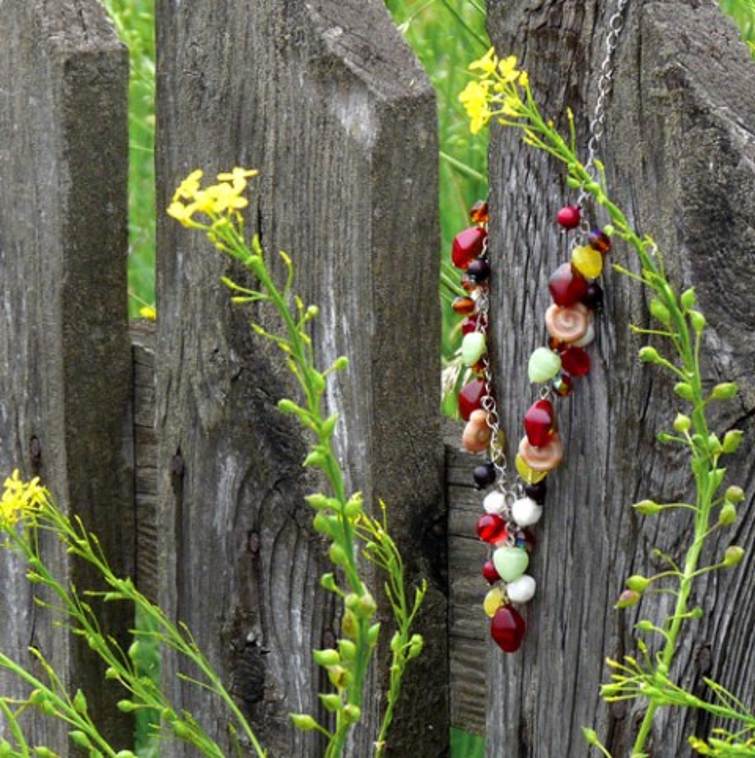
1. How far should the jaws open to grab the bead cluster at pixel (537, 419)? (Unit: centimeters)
3.4
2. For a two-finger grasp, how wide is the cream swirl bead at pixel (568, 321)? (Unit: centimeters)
1.5
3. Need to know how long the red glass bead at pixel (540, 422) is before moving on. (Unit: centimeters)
1.7
